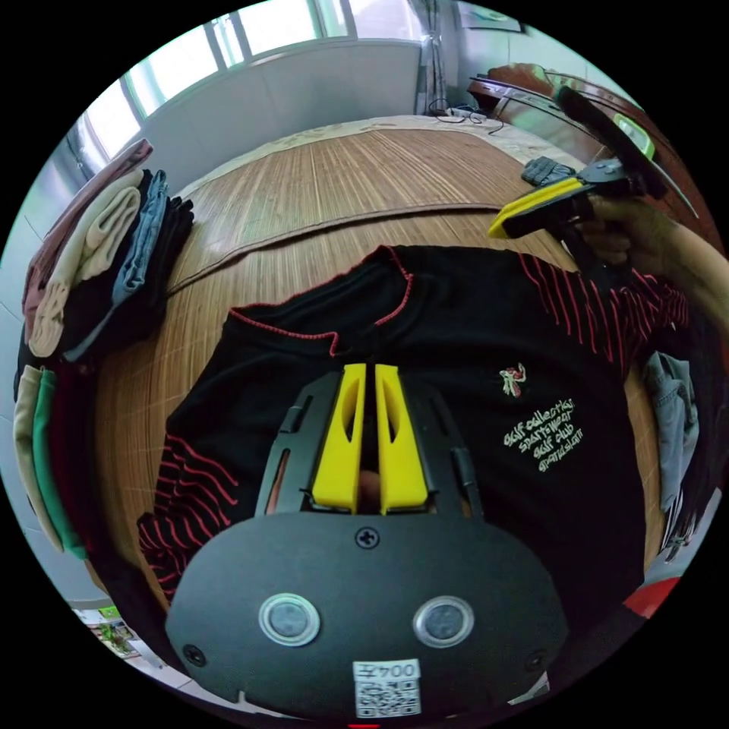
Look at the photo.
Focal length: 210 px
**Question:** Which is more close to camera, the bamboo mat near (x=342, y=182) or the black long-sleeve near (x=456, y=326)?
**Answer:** The black long-sleeve

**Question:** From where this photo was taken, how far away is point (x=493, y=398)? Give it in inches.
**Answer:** About 6.4 in

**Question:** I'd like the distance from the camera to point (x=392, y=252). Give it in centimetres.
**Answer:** About 21.3 cm

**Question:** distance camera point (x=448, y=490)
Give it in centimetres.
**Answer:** About 6.2 cm

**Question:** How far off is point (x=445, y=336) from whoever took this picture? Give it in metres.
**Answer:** About 0.177 m

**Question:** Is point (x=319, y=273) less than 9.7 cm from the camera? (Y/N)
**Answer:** N

